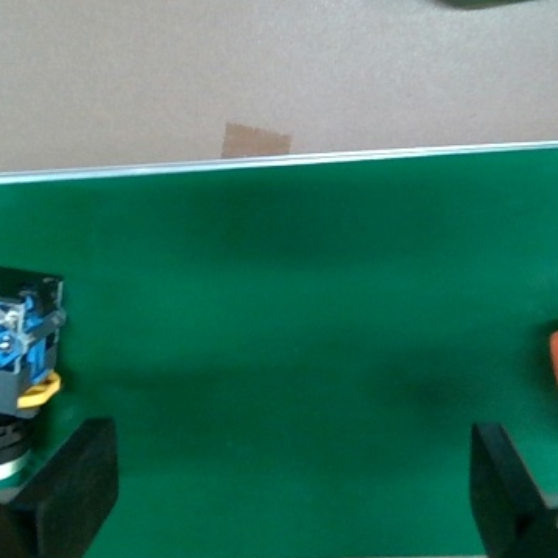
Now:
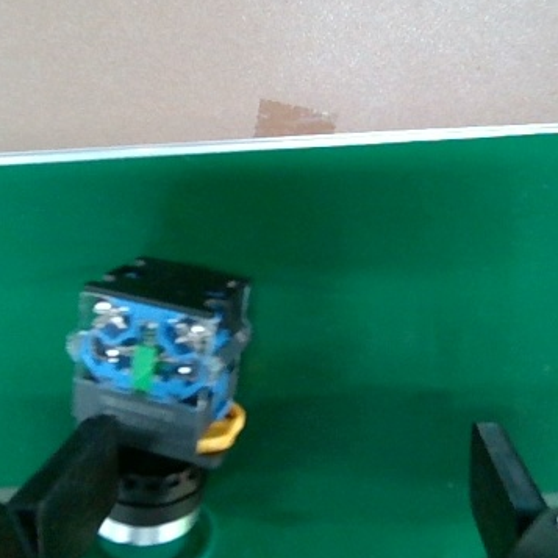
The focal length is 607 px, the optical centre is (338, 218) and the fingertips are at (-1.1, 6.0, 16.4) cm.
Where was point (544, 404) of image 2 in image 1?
[437, 376]
